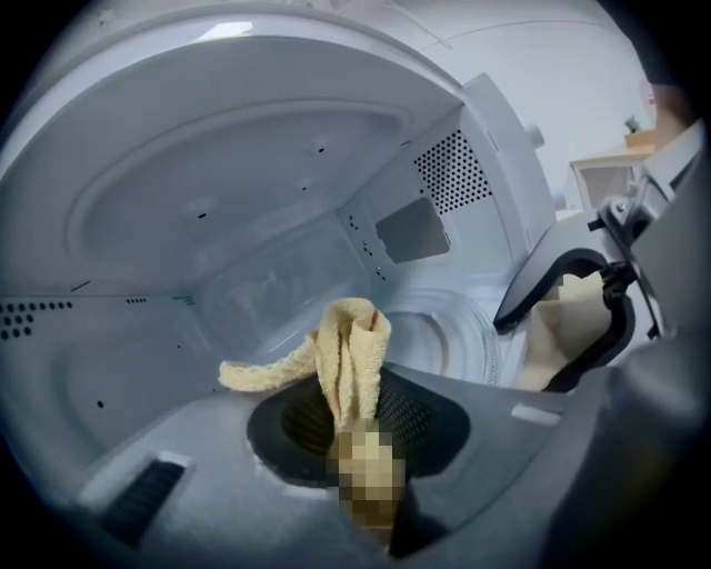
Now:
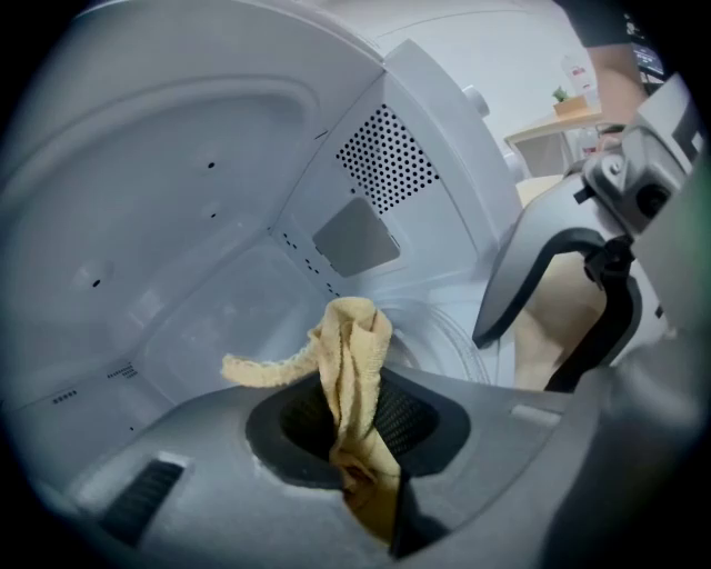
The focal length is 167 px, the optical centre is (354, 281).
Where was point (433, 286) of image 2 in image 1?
[471, 283]
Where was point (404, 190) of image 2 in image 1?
[463, 199]
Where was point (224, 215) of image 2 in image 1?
[311, 190]
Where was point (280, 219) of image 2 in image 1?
[350, 203]
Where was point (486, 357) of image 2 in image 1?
[502, 341]
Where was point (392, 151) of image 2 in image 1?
[459, 167]
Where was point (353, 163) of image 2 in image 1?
[427, 170]
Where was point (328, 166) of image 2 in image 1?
[404, 168]
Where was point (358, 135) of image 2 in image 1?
[434, 149]
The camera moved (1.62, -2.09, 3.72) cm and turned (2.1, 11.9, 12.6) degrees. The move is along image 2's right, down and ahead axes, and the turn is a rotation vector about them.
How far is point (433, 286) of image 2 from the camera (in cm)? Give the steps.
Same point in image 1: (471, 283)
Lens distortion: too large to triangulate
Depth ~ 15.4 cm
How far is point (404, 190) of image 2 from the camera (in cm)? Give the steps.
Same point in image 1: (463, 199)
Lens distortion: too large to triangulate
Depth ~ 11.4 cm
